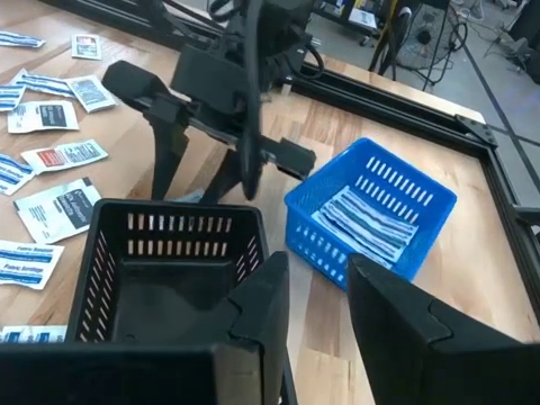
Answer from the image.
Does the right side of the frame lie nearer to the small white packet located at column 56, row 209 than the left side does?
No
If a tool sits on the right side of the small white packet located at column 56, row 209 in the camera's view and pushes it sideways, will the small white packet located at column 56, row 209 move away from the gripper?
Yes
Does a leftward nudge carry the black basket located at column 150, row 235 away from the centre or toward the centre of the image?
Away from the centre
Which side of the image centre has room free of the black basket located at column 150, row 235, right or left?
Right
